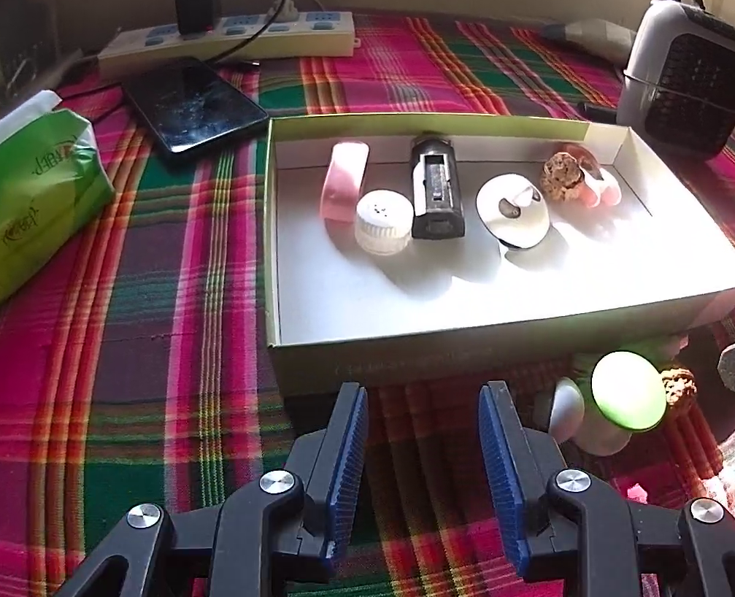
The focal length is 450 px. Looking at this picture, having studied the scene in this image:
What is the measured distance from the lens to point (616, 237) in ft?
0.77

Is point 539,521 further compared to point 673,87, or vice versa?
point 673,87

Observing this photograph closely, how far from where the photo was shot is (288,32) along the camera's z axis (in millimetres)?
351

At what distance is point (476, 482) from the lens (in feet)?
0.50

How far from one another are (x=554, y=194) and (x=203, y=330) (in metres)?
0.20

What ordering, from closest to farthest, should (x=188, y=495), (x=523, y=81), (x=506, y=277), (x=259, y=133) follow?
(x=188, y=495), (x=506, y=277), (x=259, y=133), (x=523, y=81)

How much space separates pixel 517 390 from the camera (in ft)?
0.57

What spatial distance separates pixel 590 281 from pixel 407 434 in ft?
0.42

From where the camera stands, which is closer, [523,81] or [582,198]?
[582,198]

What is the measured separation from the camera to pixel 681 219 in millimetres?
225

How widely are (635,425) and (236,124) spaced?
0.28m

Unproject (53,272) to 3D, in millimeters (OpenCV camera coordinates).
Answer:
(-171, -12, 201)

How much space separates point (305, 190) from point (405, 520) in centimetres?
17.4

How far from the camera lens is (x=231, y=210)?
23.3 centimetres

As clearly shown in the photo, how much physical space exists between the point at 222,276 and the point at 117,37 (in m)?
0.36

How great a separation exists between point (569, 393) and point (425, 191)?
0.12m

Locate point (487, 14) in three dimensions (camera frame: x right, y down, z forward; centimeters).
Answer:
(14.9, -37.8, 49.6)

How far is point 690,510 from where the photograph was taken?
6.0cm

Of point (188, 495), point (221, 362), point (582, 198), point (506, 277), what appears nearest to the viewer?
point (188, 495)

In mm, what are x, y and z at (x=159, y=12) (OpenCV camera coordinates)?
(-263, -336, 420)

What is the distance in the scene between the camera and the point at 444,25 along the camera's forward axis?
0.46 metres

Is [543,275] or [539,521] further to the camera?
[543,275]

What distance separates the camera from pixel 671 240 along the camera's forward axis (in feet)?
0.77
